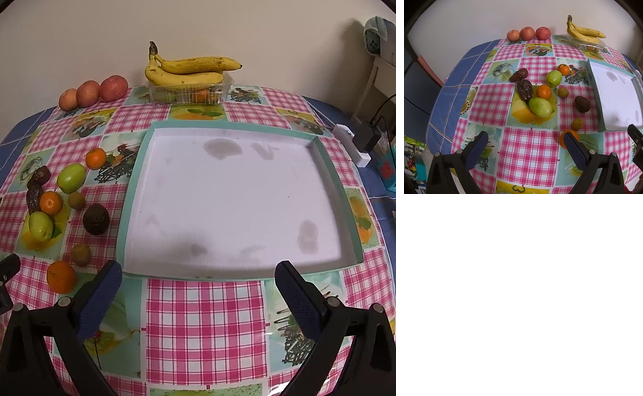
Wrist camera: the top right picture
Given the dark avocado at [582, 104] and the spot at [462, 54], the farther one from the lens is the spot at [462, 54].
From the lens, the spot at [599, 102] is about 157 mm away.
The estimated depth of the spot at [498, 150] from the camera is 179 mm.
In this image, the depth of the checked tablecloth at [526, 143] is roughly 179 mm.
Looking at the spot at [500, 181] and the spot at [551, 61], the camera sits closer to the spot at [500, 181].
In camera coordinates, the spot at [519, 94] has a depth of 214 mm.
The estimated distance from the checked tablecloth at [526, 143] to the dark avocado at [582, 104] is 145 mm.
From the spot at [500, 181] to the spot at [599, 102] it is 281 mm.
